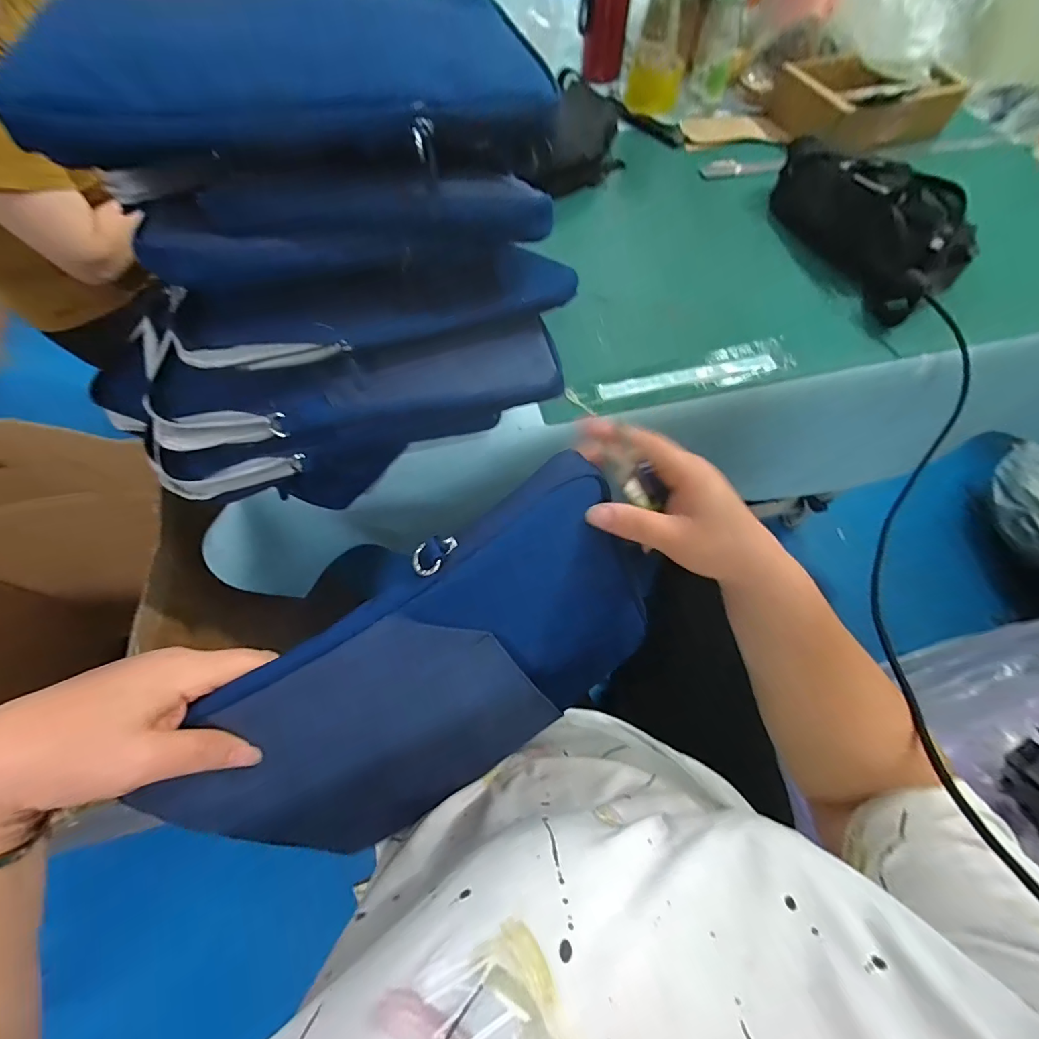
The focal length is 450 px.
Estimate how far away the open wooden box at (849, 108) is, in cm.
75.2
